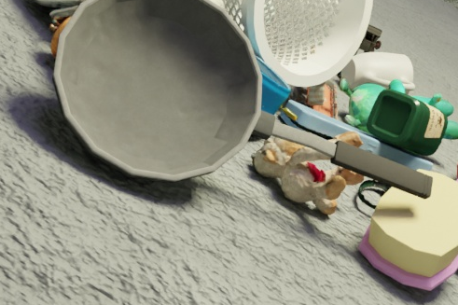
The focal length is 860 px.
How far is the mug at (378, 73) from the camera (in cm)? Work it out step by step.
Edges: (342, 70), (414, 75)
Actual span ~ 10.6 cm
Apparent span = sqrt((414 - 342)**2 + (75 - 70)**2) = 72 px
Depth = focal length * actual span / apparent span = 860 * 10.6 / 72 = 126.6 cm
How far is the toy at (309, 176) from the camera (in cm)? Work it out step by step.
Edges: (259, 174), (361, 175)
Actual span ~ 9.8 cm
Apparent span = sqrt((361 - 259)**2 + (175 - 174)**2) = 102 px
Depth = focal length * actual span / apparent span = 860 * 9.8 / 102 = 82.6 cm
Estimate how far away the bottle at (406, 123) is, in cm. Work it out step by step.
Edges: (372, 108), (442, 139)
Actual span ~ 9.5 cm
Apparent span = sqrt((442 - 372)**2 + (139 - 108)**2) = 77 px
Depth = focal length * actual span / apparent span = 860 * 9.5 / 77 = 106.1 cm
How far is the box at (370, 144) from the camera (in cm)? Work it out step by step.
Edges: (281, 108), (433, 166)
Actual span ~ 19.6 cm
Apparent span = sqrt((433 - 281)**2 + (166 - 108)**2) = 163 px
Depth = focal length * actual span / apparent span = 860 * 19.6 / 163 = 103.4 cm
